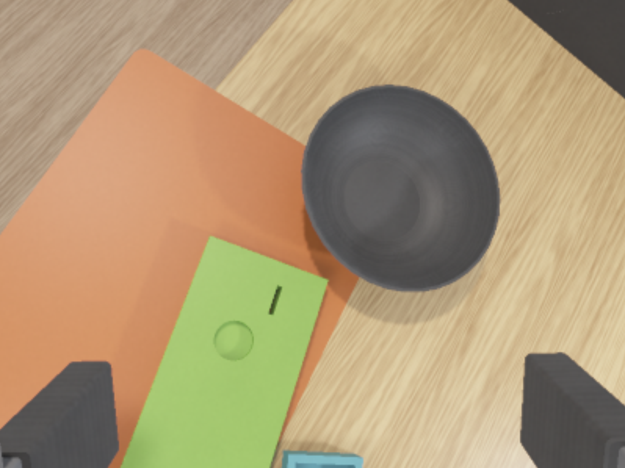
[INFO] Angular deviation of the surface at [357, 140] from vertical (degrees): 52°
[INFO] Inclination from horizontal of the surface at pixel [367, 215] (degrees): 0°
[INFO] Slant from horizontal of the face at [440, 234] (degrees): 39°
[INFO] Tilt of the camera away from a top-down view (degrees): 20°
